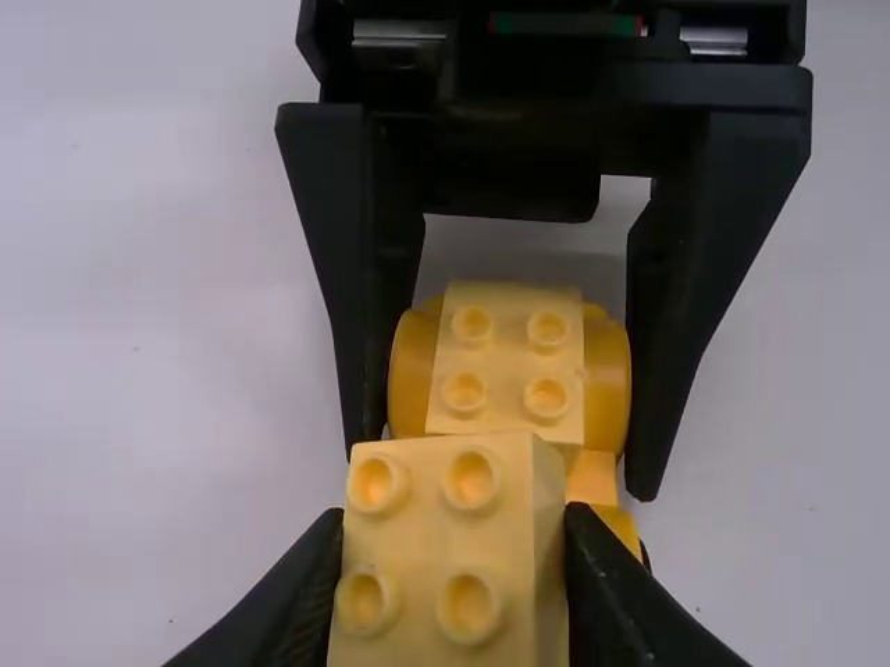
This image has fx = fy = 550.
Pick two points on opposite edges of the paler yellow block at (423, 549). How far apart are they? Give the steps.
Real size ~ 3.4 cm
Endpoints: (344, 549), (562, 549)
Size in the image = 562 - 344 = 218 px
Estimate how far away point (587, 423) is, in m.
0.118
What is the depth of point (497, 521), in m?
0.079
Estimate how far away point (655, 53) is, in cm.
9.9
